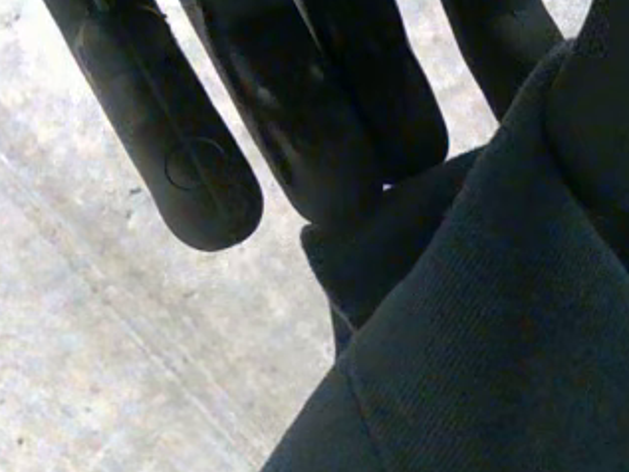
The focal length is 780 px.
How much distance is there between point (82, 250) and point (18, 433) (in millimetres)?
164

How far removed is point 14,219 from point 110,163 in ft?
0.318

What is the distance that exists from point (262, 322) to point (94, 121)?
0.820 ft

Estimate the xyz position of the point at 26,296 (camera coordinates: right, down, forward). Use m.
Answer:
(-0.248, 0.053, 0.719)

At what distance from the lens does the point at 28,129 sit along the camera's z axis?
2.483ft

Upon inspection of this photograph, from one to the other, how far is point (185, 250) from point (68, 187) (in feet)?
0.393

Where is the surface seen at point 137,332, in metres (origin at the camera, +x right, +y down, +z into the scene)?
(-0.157, 0.087, 0.735)

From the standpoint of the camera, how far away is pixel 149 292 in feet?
2.447

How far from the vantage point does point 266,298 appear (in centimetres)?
77.2

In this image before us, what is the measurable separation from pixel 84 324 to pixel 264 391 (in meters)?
0.173

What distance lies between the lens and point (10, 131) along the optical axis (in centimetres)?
75.3

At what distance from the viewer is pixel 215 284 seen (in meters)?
0.763

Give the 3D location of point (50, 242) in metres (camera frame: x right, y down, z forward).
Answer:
(-0.234, 0.006, 0.736)

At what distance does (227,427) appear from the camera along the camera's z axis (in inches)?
28.83

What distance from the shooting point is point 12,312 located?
713 millimetres

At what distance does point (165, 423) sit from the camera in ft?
2.363

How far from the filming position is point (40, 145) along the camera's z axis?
756 millimetres
